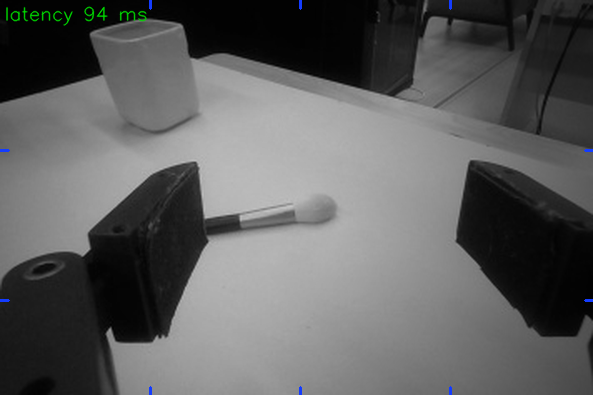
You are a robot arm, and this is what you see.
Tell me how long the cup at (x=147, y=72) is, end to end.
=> 14.3 cm
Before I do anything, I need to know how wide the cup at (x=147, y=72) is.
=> 10.2 cm
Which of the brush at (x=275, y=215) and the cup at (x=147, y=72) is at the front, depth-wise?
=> the brush
